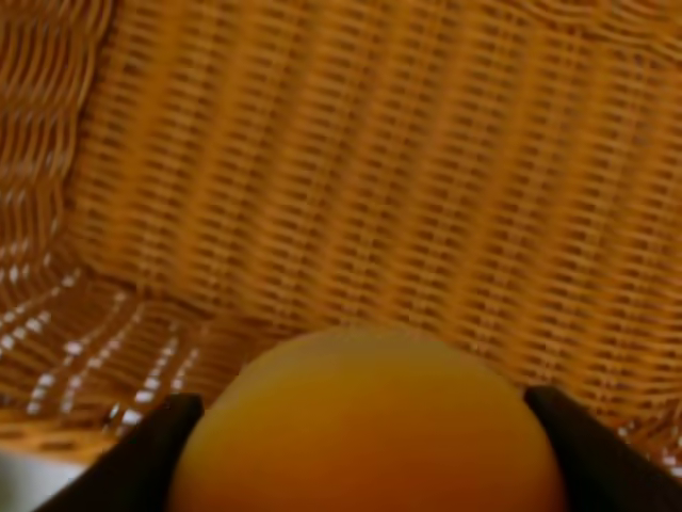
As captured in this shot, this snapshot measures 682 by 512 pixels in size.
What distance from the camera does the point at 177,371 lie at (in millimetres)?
224

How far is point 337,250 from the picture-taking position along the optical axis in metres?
0.242

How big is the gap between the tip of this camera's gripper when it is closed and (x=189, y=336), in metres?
0.130

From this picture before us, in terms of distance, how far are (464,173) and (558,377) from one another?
0.286ft

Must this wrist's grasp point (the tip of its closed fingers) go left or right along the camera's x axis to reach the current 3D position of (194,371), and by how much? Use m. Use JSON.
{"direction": "left", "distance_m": 0.055}

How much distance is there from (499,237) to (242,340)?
104 mm

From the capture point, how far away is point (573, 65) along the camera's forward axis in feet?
0.776

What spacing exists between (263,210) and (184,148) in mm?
36

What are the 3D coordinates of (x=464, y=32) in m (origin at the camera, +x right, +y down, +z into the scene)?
(0.045, -0.084, 0.237)

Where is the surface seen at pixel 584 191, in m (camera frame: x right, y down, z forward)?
(0.092, -0.026, 0.243)

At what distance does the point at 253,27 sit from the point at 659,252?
0.567ft

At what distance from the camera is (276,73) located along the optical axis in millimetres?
237

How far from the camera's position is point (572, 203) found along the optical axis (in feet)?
0.798

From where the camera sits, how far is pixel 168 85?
23.5 cm

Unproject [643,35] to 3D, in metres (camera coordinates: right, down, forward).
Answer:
(0.108, -0.080, 0.230)

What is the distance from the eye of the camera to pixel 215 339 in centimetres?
23.6

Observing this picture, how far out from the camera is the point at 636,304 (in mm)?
248

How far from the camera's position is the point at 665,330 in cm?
25.0

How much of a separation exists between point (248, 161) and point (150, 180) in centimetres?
3.7

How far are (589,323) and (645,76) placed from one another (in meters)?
0.094

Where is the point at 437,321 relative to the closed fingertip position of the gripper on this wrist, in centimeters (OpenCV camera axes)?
(3.3, -0.8, 12.6)

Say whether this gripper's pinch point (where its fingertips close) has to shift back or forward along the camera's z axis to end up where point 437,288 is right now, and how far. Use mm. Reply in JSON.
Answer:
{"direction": "forward", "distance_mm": 125}
